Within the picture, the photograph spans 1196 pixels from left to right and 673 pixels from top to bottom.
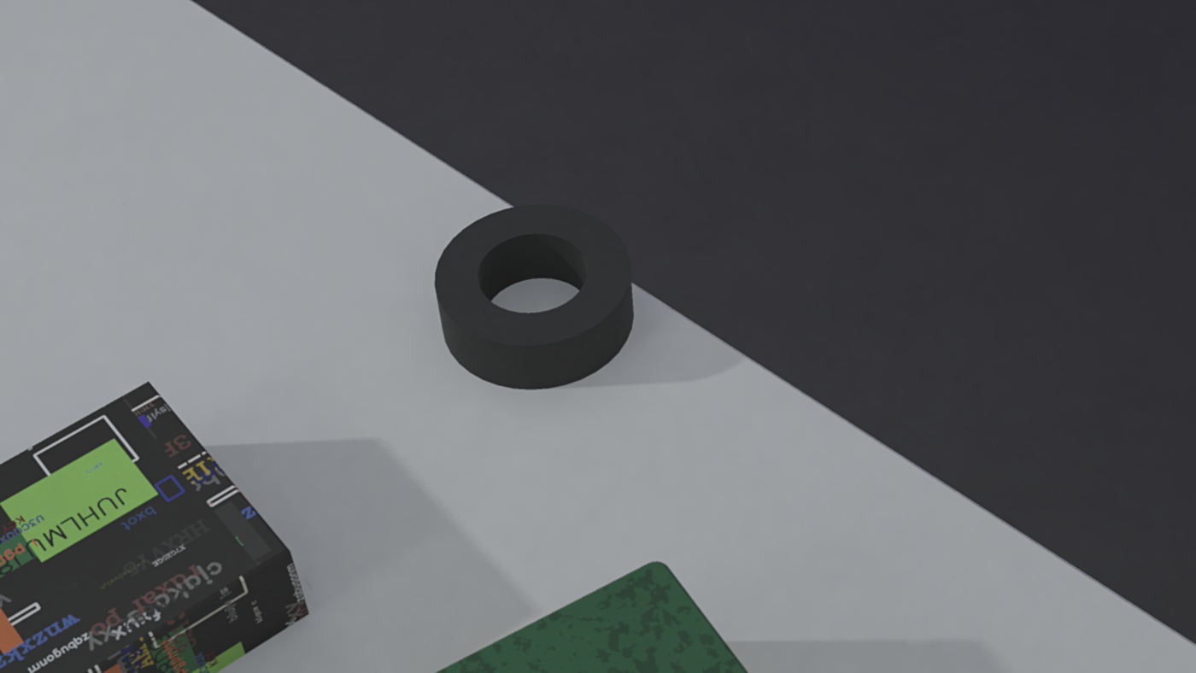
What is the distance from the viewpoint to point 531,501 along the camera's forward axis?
53.2 centimetres

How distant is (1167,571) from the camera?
1.511 meters

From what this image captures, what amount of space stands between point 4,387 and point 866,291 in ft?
4.039

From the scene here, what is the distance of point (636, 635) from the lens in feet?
1.501

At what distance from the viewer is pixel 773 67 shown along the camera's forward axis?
194.5 centimetres

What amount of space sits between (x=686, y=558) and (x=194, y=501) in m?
0.129

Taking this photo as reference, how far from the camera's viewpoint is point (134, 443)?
0.516 m

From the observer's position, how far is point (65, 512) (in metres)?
0.502

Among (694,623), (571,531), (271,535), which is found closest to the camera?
(694,623)

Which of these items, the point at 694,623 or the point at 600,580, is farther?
the point at 600,580

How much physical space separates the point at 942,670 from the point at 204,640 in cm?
18.6

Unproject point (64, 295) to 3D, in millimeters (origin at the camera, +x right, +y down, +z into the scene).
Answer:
(-164, -12, 596)

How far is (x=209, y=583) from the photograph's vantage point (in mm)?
483

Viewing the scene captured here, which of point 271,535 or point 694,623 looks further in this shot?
point 271,535

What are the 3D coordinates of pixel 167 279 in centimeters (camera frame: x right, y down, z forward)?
(-13.2, -1.7, 59.9)

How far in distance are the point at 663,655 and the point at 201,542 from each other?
124 mm

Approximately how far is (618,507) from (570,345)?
5.0 cm

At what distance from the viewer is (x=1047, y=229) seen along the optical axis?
1.769 m

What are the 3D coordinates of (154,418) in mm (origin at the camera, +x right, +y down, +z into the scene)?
(-119, 22, 521)

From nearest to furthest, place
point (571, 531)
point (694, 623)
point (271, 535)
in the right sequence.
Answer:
1. point (694, 623)
2. point (271, 535)
3. point (571, 531)

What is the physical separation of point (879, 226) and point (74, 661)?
4.532 feet

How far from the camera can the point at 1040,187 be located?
1.806m
